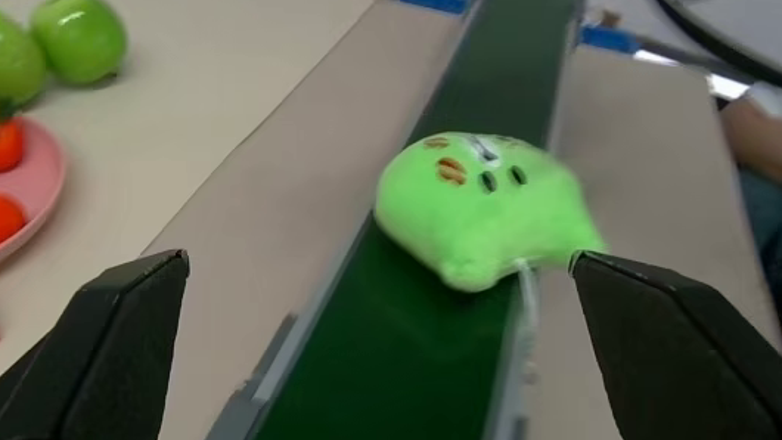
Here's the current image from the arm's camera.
Planning a pinch grasp on the toy: how wide is it (mm)? Leave out the unit. 92
What distance is the toy from the camera at (mm)? Leave out the unit. 252
Calculate the distance from the toy to the belt. I need it in mm. Leave out the unit. 95
